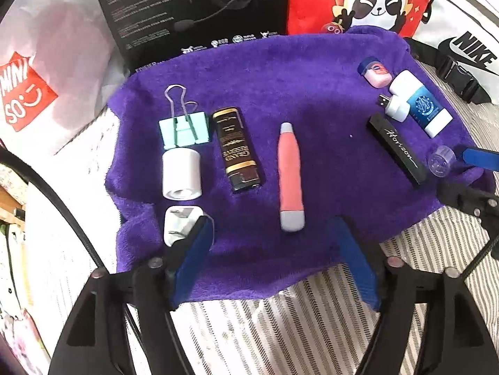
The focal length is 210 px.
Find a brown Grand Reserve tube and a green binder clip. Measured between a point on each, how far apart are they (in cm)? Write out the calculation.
Brown Grand Reserve tube: at (240, 167), depth: about 16.0 cm
Green binder clip: at (186, 130), depth: about 17.0 cm
Offset in the image plane: about 5.9 cm
Depth offset = 17.0 - 16.0 = 1.0 cm
Straight-line distance = sqrt(offset in the image plane^2 + depth offset^2) = sqrt(5.9^2 + 1.0^2) = 6.0 cm
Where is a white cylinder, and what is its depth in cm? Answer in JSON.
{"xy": [181, 162], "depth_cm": 14.2}
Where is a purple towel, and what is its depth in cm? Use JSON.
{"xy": [305, 81], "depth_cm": 21.6}
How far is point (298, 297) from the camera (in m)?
0.132
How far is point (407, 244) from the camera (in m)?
0.148
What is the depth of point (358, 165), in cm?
17.5
